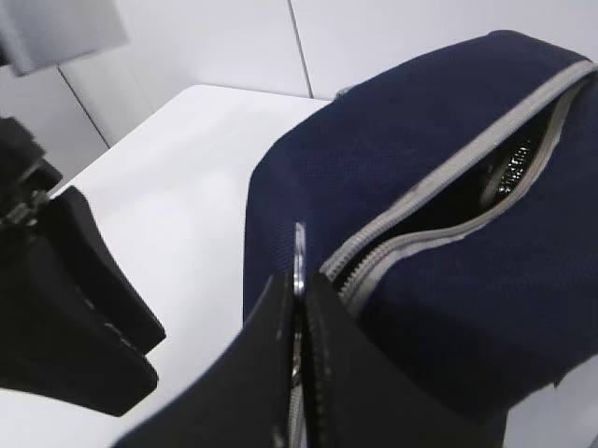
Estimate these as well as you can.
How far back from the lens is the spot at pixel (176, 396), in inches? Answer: 14.9 inches
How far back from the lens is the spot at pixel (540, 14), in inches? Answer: 17.3 inches
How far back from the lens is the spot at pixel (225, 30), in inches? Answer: 27.0 inches
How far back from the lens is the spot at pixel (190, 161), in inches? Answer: 25.0 inches
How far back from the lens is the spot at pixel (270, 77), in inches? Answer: 27.7 inches
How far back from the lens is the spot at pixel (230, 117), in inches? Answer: 27.3 inches
